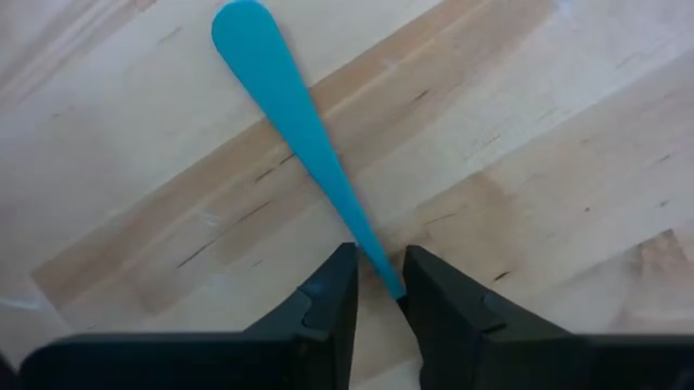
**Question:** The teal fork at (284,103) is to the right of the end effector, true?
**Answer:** no

